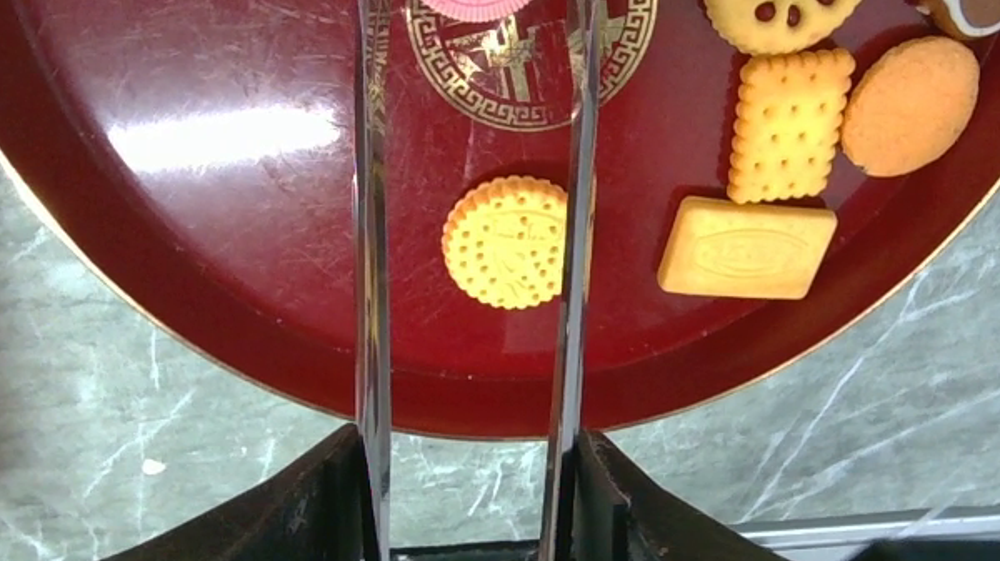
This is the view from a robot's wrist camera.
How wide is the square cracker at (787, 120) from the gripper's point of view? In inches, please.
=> Maybe 1.3 in.
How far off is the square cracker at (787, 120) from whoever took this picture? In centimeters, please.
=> The camera is 21.8 cm from the square cracker at (787, 120).
